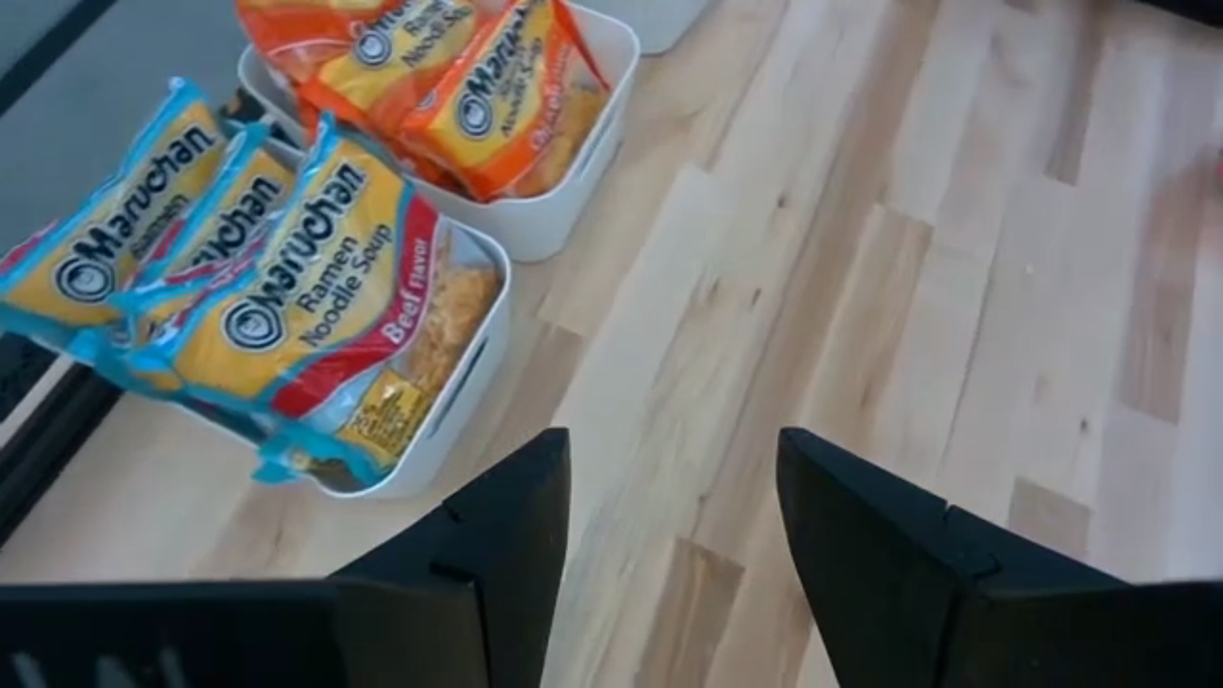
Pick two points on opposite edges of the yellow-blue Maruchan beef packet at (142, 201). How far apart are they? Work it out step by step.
Actual size ≈ 12.6 cm
Edges: (16, 332), (217, 125)
Size in pixels = √((217 - 16)² + (332 - 125)²) = 289 px
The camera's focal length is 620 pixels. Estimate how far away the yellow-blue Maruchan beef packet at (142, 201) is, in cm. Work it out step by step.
Distance = focal length × actual size / size in pixels = 620 × 12.6 / 289 = 27.0 cm
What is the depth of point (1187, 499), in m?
0.362
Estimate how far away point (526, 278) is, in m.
0.393
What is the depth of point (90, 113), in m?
1.405
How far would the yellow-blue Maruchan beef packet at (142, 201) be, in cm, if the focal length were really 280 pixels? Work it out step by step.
Distance = focal length × actual size / size in pixels = 280 × 12.6 / 289 = 12.2 cm
